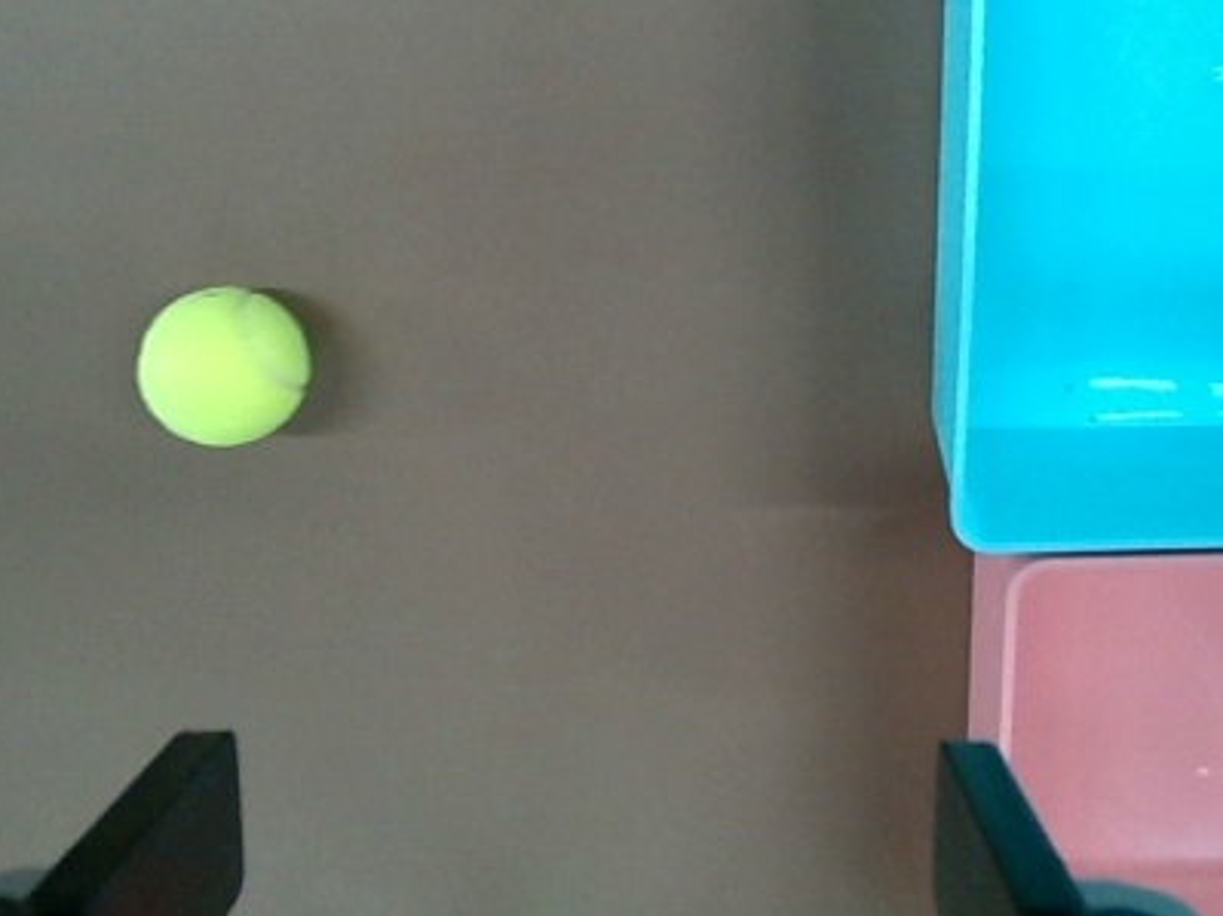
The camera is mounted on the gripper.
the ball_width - 68 mm
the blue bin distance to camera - 406 mm
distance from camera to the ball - 482 mm
